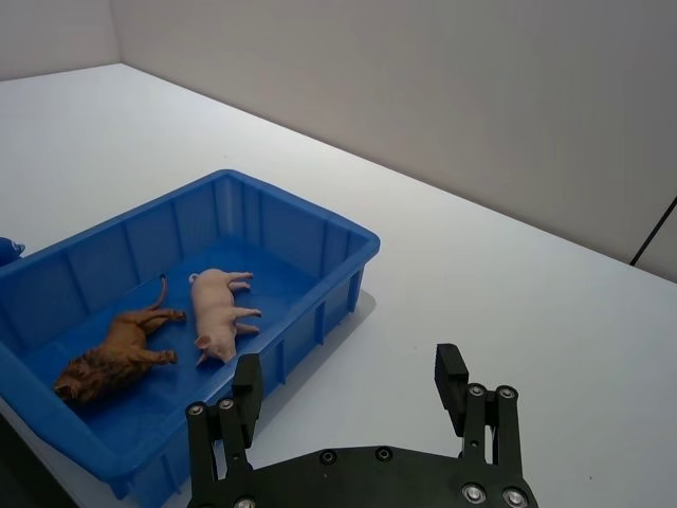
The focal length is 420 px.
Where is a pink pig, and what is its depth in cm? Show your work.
Pixel: (215, 309)
Opposite edges: (196, 317), (260, 312)
Span in the image = sqrt((260 - 196)^2 + (317 - 312)^2) = 64 px
Real span ≈ 4.9 cm
Distance = focal length * real span / span in the image = 420 * 4.9 / 64 = 32.2 cm
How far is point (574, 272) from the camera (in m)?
0.452
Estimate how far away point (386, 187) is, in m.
0.558
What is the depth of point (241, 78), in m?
0.713
